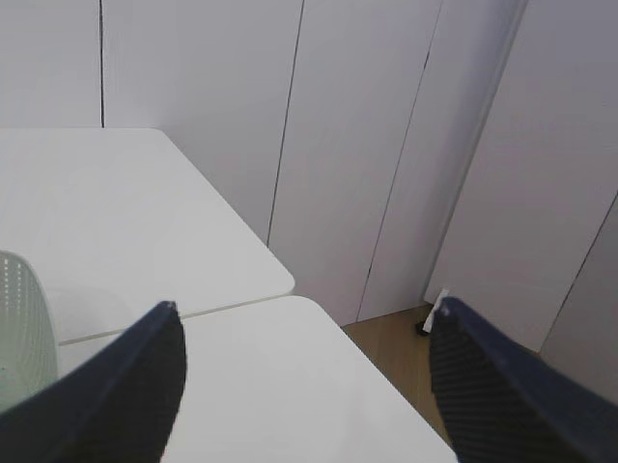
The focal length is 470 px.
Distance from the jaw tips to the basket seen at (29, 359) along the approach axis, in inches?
Something like 7.5 inches.
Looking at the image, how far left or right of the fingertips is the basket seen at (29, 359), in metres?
0.208 metres to the left or so.
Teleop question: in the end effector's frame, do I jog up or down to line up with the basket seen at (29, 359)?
You'd move down.
